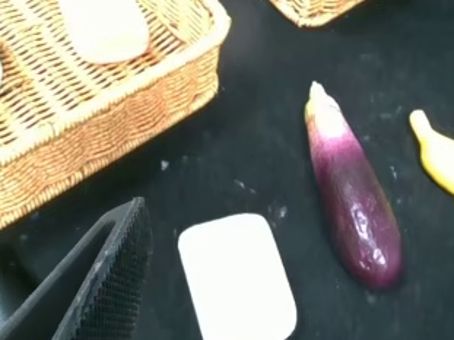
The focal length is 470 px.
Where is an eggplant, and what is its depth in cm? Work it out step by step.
Pixel: (358, 209)
Opposite edges: (322, 194), (376, 176)
Size in pixels = √((376 − 322)² + (194 − 176)²) = 57 px
Physical size ≈ 4.0 cm
Depth = focal length × physical size ÷ size in pixels = 470 × 4.0 ÷ 57 = 33.0 cm
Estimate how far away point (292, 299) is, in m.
0.30
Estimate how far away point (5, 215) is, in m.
0.29
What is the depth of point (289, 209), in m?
0.34
